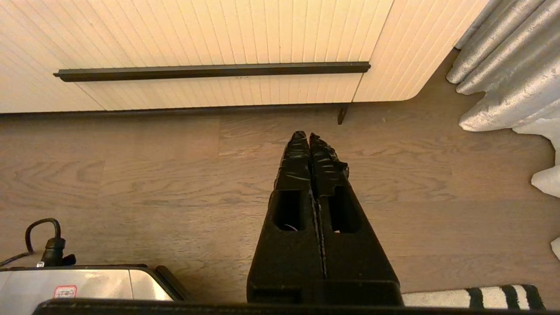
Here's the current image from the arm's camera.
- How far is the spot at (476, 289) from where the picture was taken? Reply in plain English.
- About 0.638 m.
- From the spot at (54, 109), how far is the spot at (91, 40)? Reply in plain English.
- Close to 0.311 m.
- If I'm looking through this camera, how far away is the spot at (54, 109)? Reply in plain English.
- Roughly 0.669 m.
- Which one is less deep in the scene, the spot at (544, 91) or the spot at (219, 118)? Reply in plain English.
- The spot at (544, 91) is closer to the camera.
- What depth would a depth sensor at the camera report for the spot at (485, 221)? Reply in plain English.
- Roughly 0.692 m.
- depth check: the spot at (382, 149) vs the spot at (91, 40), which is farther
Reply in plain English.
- The more distant is the spot at (382, 149).
